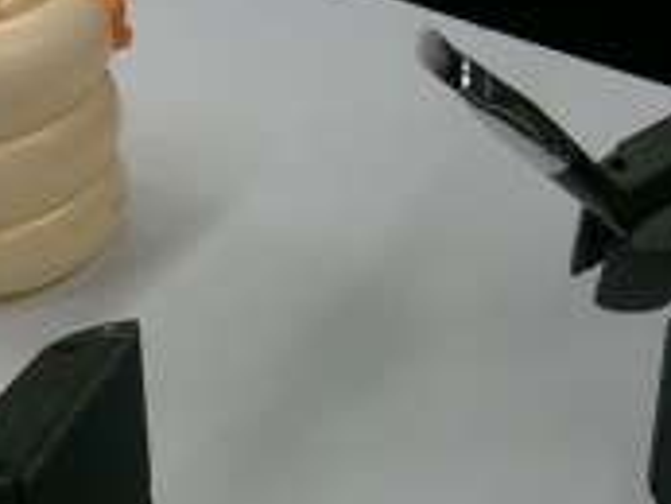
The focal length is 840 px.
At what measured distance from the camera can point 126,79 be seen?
1.389 ft

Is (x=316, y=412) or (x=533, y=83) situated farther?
(x=533, y=83)

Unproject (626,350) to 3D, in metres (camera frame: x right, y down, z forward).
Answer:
(0.109, 0.037, 0.314)

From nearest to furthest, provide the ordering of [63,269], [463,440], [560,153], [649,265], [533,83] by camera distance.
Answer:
1. [560,153]
2. [649,265]
3. [463,440]
4. [63,269]
5. [533,83]

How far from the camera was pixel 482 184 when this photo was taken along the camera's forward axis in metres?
0.383

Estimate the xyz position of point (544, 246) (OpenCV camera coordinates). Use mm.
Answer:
(88, -2, 355)

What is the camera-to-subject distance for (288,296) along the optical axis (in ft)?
1.040

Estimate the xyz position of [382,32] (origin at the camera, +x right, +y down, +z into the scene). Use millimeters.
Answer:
(26, -123, 486)

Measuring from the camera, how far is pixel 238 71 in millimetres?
438

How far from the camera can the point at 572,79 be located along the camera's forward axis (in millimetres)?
462

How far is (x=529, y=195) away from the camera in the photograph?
380 mm

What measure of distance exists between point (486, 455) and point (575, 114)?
8.85 inches

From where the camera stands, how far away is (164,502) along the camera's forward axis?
24.5cm

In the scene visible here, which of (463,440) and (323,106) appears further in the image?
(323,106)

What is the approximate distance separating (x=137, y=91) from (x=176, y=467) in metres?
0.221

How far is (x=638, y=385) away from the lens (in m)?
0.300

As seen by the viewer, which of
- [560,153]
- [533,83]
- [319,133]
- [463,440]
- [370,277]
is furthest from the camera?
[533,83]

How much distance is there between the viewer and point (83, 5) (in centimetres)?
26.6

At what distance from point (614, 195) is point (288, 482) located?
0.495ft

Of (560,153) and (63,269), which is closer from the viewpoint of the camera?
(560,153)

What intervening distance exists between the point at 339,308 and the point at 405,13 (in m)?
0.253

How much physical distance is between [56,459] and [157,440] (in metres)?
0.195

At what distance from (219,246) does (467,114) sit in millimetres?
159
